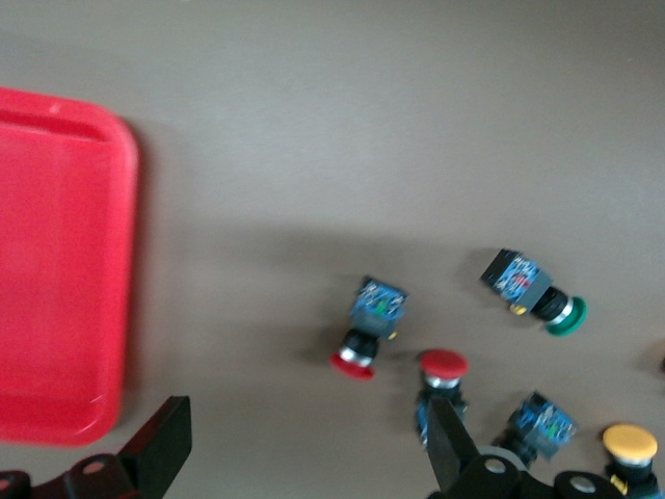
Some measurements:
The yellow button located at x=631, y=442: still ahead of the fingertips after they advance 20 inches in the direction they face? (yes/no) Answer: no
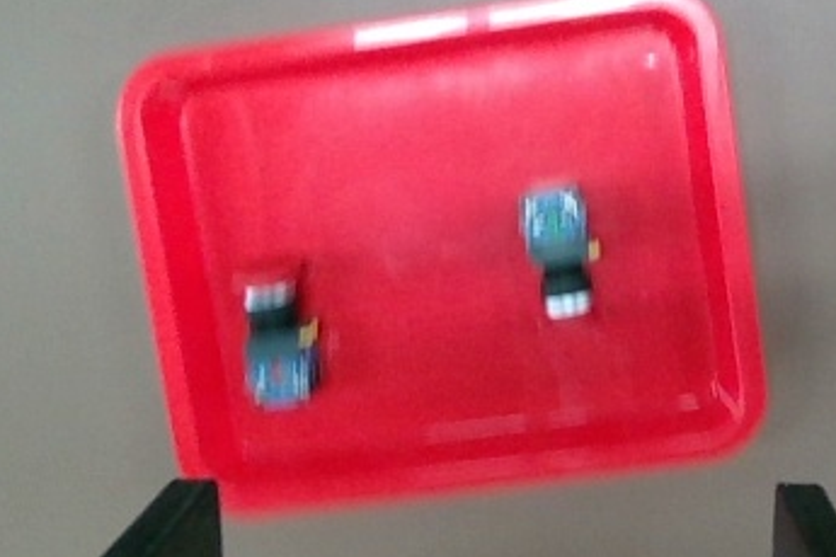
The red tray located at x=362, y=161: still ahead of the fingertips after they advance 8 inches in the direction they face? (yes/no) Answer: yes
